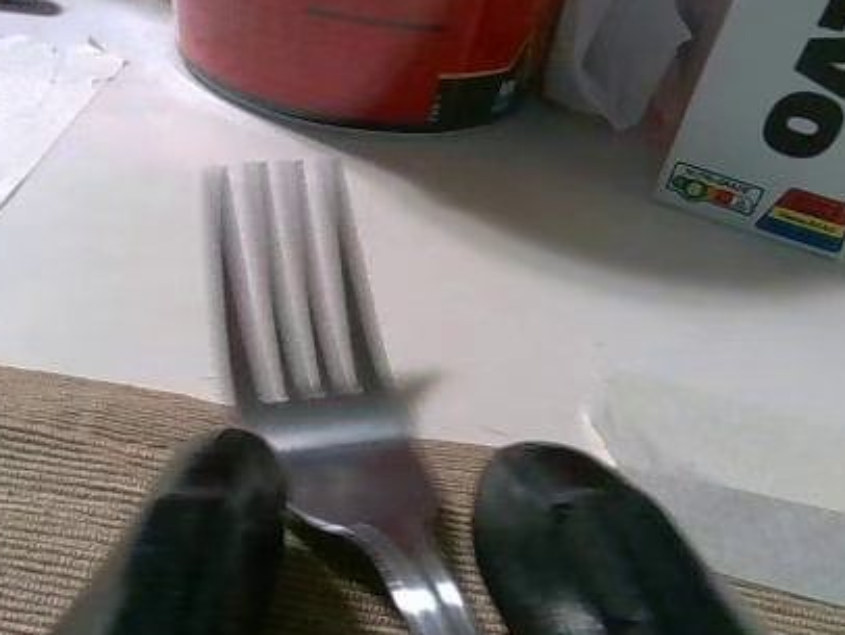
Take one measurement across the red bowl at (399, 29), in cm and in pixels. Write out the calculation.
Actual size ≈ 9.5 cm
Edges: (177, 29), (546, 29)
Apparent size = 546 - 177 = 369 px
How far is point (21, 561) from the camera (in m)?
0.104
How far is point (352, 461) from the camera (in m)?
0.125
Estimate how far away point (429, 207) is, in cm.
18.5
